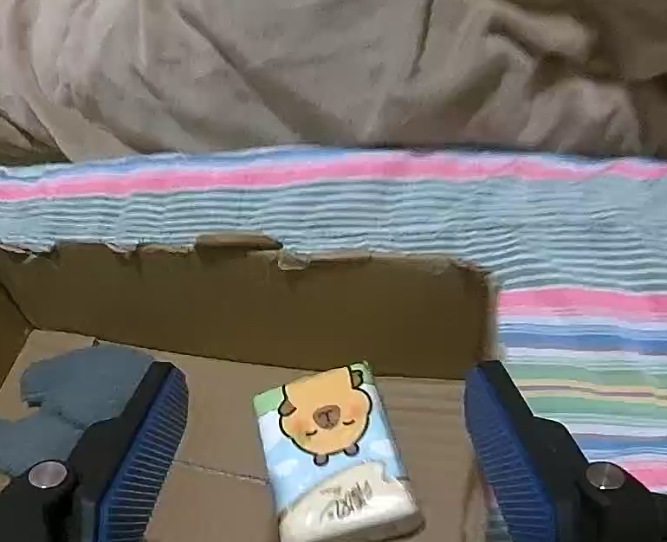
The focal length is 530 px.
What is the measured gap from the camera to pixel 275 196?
287mm

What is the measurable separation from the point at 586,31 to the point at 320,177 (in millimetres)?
170

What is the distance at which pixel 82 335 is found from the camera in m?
0.27

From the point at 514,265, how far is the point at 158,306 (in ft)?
0.54

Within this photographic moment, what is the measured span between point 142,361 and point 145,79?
0.21 metres

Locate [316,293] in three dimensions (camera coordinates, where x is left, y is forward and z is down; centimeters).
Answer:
(0.6, 19.8, 0.8)

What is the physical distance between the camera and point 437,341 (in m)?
0.20

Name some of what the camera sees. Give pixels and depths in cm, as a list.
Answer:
- box (246,308): 21.3 cm
- tissue pack (338,467): 17.0 cm

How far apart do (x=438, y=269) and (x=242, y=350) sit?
10.0 cm

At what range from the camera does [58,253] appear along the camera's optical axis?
228 mm

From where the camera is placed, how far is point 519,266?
0.24 m

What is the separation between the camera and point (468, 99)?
10.15 inches

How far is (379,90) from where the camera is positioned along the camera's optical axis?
26.7cm

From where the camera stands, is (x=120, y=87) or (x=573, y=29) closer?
(x=573, y=29)

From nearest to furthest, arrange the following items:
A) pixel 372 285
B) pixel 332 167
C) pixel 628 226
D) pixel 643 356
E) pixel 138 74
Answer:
1. pixel 372 285
2. pixel 643 356
3. pixel 628 226
4. pixel 332 167
5. pixel 138 74

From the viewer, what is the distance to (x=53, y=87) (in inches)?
14.52

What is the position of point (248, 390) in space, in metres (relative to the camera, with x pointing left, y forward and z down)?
(0.038, 0.231, 0.053)

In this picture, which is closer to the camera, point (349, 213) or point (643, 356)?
point (643, 356)
